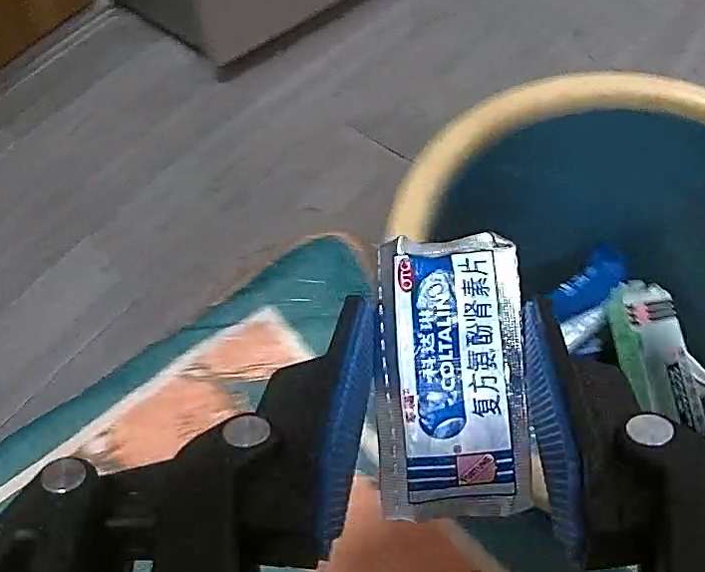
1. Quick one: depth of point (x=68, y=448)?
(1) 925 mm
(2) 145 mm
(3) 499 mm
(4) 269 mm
4
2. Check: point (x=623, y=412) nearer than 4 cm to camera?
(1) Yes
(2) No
2
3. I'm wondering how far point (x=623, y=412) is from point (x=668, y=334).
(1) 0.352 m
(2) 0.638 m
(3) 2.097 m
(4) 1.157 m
1
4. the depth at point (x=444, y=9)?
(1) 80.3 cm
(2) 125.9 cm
1
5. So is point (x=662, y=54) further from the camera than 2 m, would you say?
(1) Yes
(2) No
2
